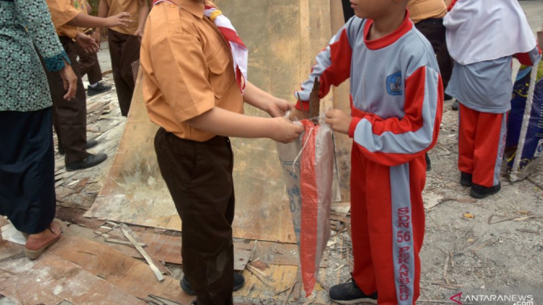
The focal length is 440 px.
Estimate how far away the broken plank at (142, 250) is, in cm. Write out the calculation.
Edge pixels: (121, 225), (163, 280)
True size: about 47.2 cm
Size in the image = sqrt((163 - 121)^2 + (280 - 225)^2) = 69 px
Distance from the camera = focal length * true size / size in the image = 440 * 47.2 / 69 = 301.0 cm
